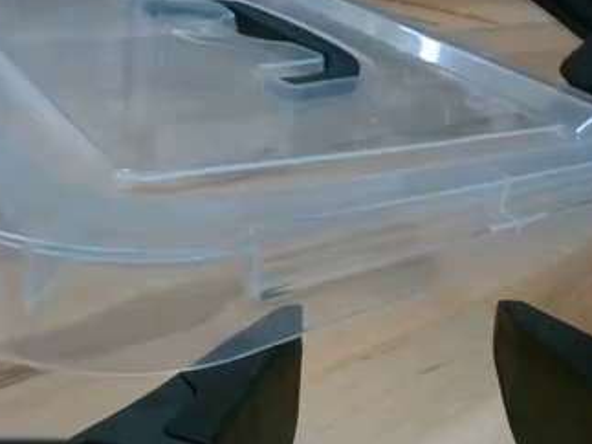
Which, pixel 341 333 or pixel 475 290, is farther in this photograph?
pixel 475 290

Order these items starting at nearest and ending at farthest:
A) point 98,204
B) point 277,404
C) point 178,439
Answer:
1. point 178,439
2. point 277,404
3. point 98,204

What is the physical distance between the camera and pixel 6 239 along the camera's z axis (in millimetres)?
172

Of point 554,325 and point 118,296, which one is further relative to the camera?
point 118,296

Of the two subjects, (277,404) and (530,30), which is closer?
(277,404)

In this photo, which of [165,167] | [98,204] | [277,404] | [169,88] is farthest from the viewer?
[169,88]

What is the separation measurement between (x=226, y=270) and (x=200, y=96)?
0.091 m

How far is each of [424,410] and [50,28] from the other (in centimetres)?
20.9

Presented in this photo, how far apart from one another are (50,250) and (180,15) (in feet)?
0.506

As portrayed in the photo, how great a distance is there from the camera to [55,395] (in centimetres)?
15.3

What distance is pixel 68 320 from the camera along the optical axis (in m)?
0.165

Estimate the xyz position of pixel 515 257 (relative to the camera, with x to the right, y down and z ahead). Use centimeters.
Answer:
(9.2, 1.5, 24.3)

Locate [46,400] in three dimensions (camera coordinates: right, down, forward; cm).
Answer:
(-6.2, 4.5, 15.2)

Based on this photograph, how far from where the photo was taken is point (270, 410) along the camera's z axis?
0.080 m

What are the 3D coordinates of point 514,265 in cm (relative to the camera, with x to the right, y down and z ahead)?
(9.0, 1.8, 23.9)

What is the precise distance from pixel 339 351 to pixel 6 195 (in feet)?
0.366

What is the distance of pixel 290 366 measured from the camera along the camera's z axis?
0.301 feet

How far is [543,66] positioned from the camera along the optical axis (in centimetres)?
38.4

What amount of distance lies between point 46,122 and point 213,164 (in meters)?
0.059

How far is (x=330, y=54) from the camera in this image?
0.959ft

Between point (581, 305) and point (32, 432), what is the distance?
0.201 m

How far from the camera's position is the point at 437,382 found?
0.189 meters

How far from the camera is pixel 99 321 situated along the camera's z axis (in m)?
0.168
